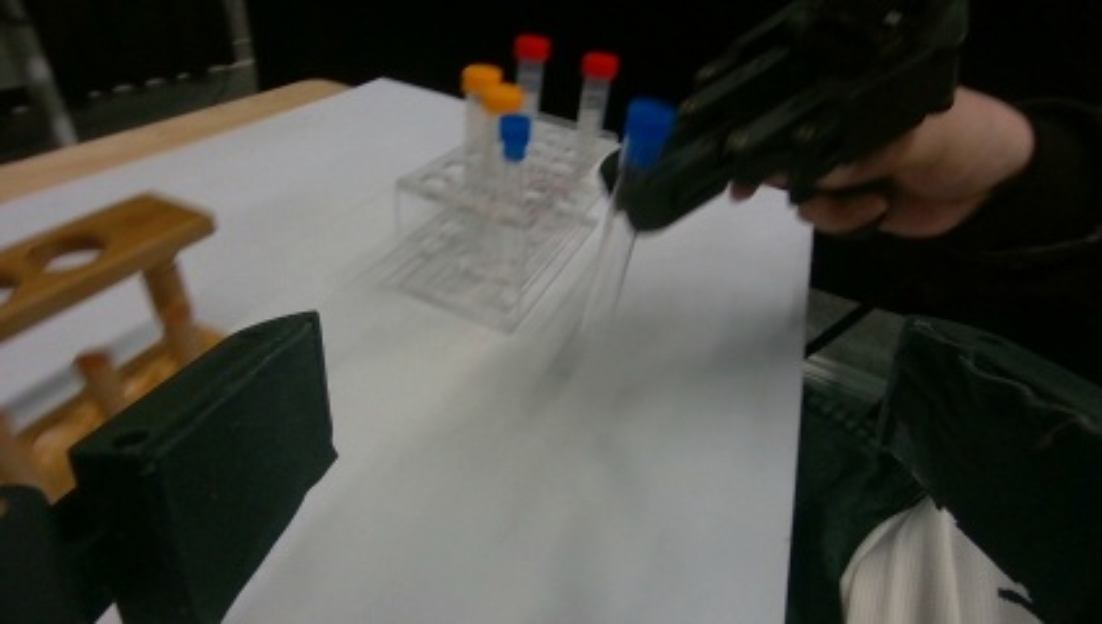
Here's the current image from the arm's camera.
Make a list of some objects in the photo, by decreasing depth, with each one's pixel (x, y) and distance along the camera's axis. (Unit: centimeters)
red-capped test tube: [531, 50]; 37.1 cm
red-capped test tube: [599, 68]; 36.1 cm
clear plastic test tube rack: [482, 240]; 31.1 cm
wooden test tube rack: [45, 274]; 18.5 cm

